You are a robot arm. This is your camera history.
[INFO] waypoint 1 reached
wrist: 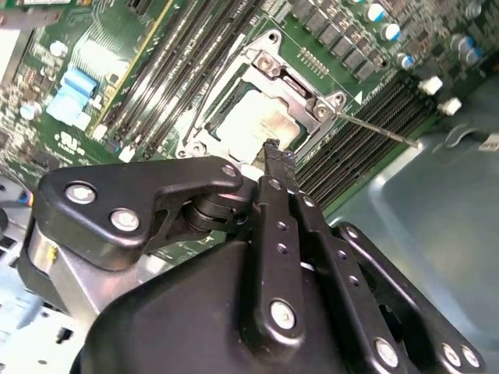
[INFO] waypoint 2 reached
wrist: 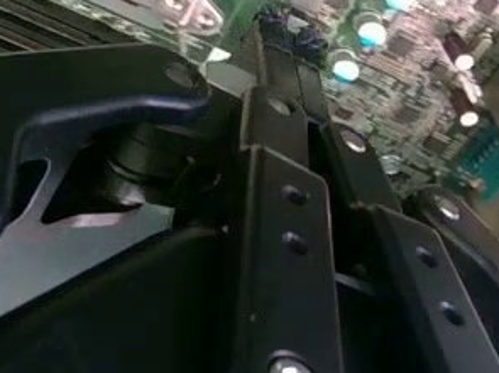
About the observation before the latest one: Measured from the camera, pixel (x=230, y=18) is 169 mm away.
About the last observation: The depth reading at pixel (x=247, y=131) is 108 mm.
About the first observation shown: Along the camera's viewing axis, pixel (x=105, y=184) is 76 mm out.
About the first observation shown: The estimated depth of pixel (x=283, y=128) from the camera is 197 mm.
